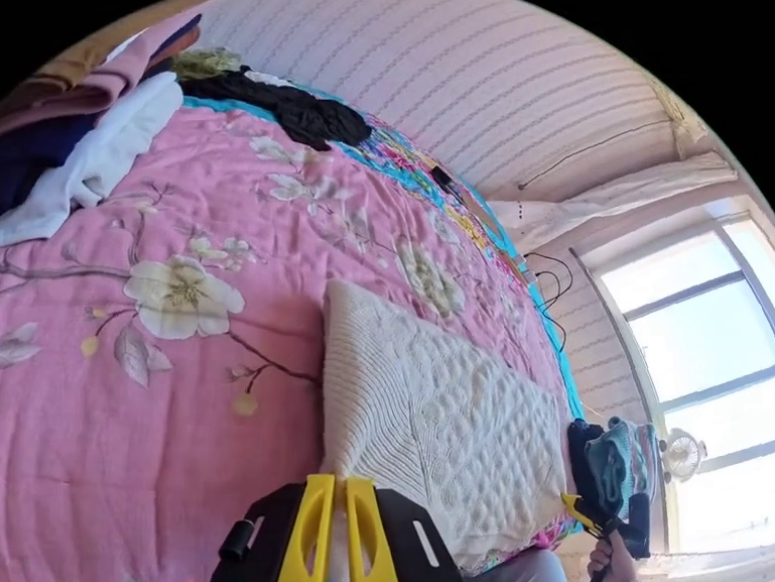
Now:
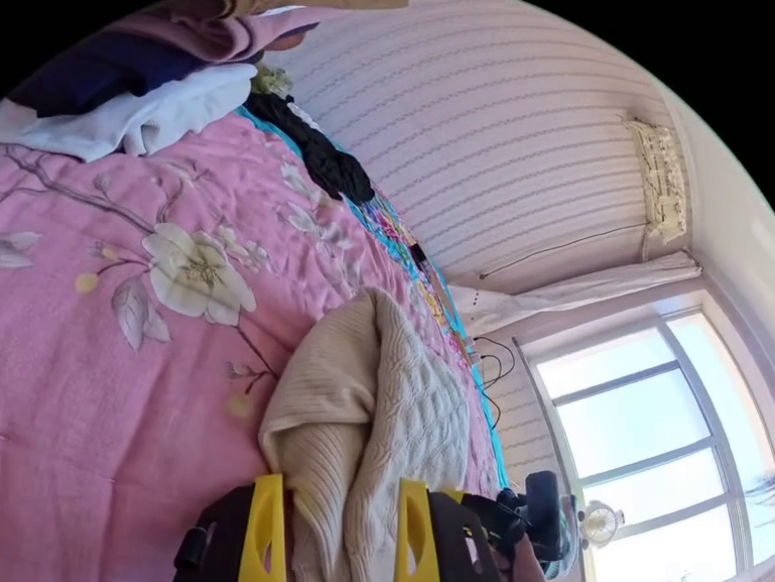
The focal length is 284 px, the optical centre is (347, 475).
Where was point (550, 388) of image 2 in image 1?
[619, 301]
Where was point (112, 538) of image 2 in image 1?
[160, 533]
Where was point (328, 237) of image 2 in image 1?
[321, 194]
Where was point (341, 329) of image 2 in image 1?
moved
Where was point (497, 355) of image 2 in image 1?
[553, 271]
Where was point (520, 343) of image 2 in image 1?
[579, 253]
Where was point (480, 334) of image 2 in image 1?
[531, 249]
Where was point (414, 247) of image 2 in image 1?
[435, 170]
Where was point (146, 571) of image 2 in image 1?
[190, 552]
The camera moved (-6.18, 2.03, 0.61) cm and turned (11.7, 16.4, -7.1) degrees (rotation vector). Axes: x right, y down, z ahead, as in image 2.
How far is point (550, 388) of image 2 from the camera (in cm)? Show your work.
In image 1: (619, 301)
Lens distortion: too large to triangulate
Estimated depth ~ 190.6 cm
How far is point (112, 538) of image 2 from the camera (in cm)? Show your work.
In image 1: (160, 533)
Lens distortion: too large to triangulate
Estimated depth ~ 11.4 cm
